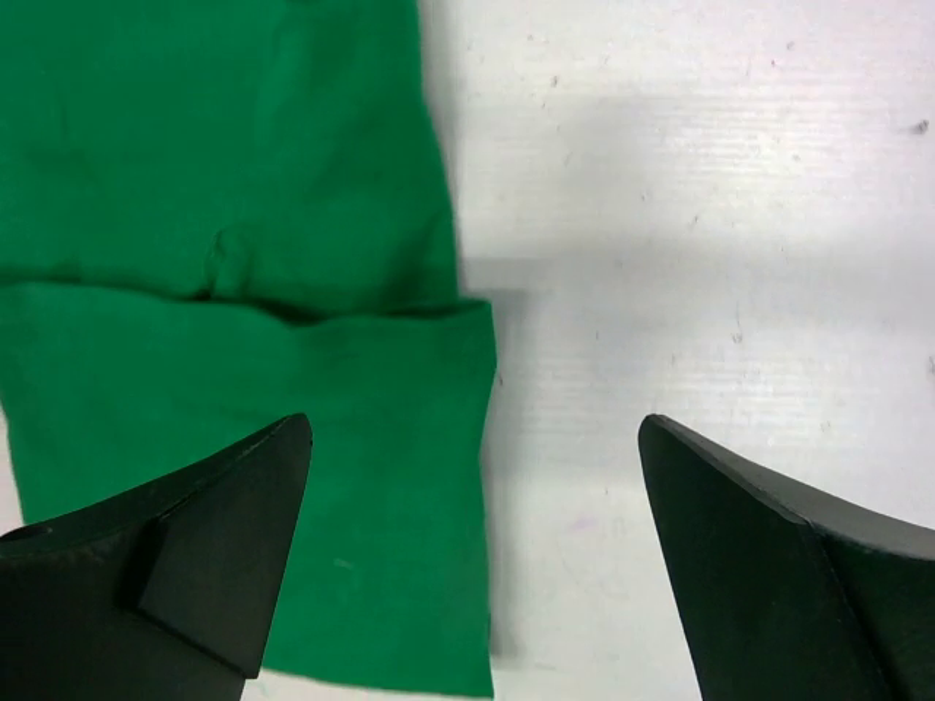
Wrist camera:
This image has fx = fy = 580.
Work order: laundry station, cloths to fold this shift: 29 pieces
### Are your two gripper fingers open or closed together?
open

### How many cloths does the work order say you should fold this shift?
29 pieces

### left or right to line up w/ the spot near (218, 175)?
left

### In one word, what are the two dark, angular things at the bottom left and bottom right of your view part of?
gripper

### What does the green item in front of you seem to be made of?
fabric

